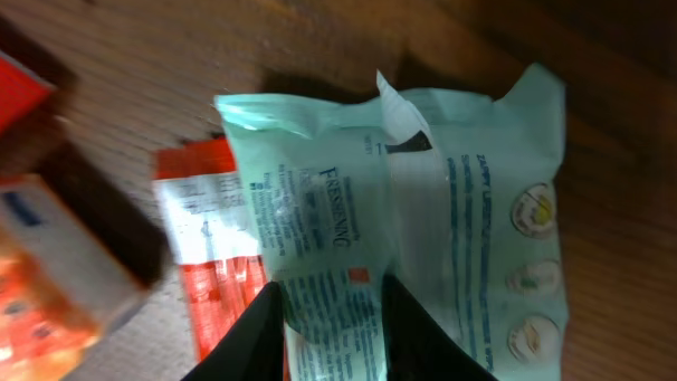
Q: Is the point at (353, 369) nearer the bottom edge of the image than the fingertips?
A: yes
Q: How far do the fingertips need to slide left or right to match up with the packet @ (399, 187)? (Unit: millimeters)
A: right: 17 mm
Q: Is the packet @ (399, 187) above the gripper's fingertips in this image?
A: yes
